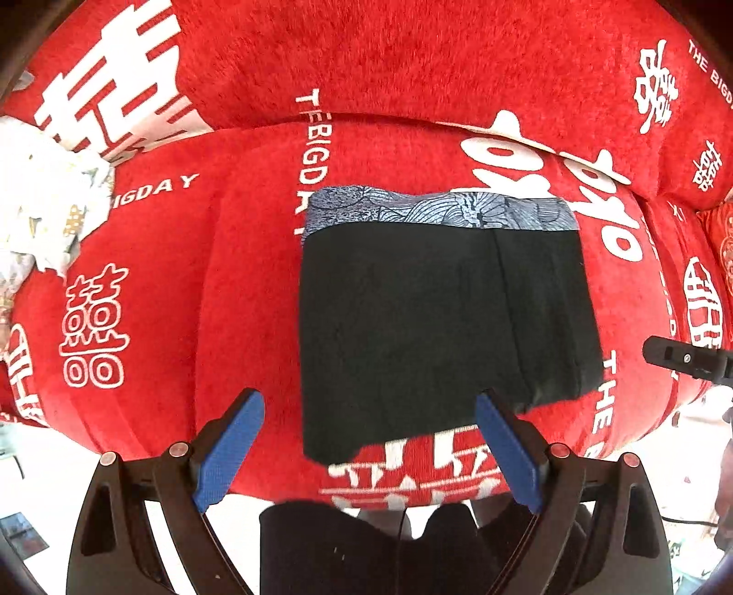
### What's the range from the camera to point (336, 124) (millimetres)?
328 millimetres

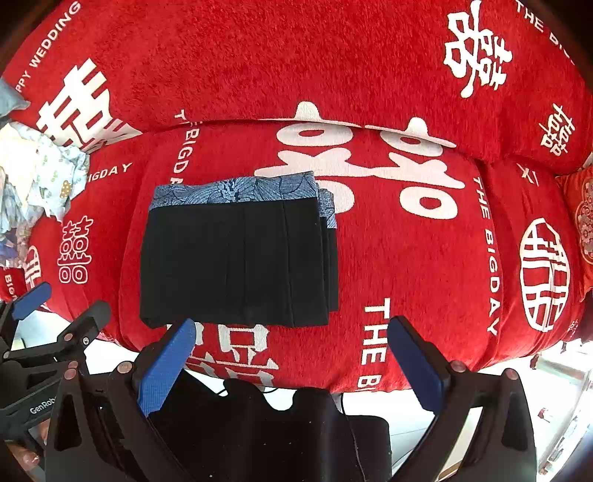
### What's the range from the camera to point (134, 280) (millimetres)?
379 millimetres

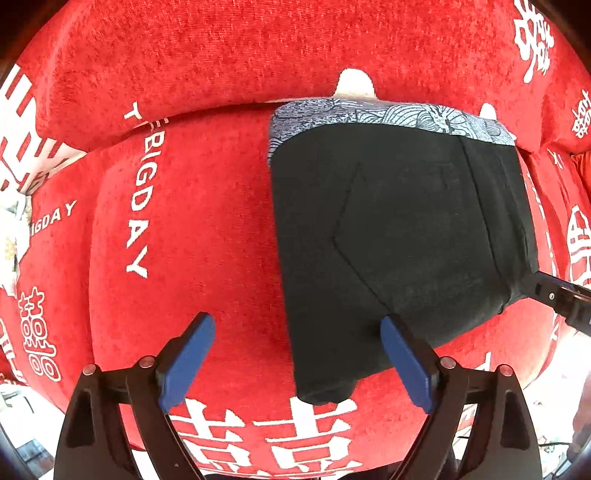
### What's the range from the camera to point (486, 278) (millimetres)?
126 millimetres

